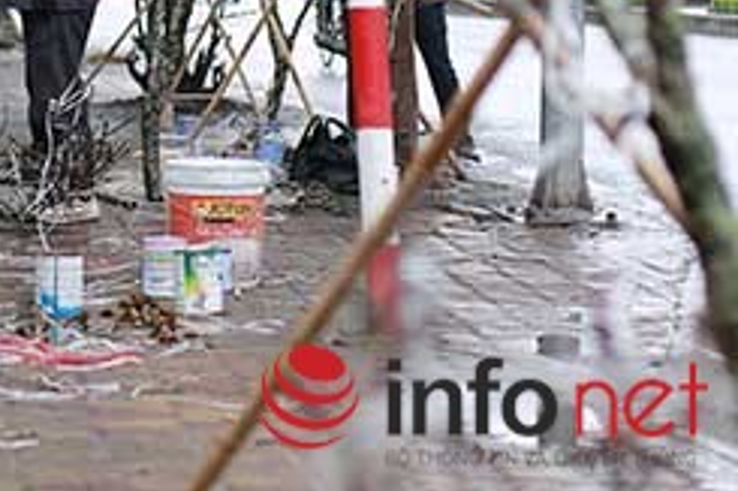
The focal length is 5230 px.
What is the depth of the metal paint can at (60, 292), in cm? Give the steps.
Edge pixels: (60, 253), (60, 322)
Physical size ≈ 22.4 cm
Apparent size = 322 - 253 = 69 px
Distance from the camera = focal length · physical size / apparent size = 5230 · 22.4 / 69 = 1697.9 cm
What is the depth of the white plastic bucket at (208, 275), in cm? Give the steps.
Edge pixels: (206, 243), (206, 316)
Physical size ≈ 24.9 cm
Apparent size = 316 - 243 = 73 px
Distance from the camera = focal length · physical size / apparent size = 5230 · 24.9 / 73 = 1783.9 cm
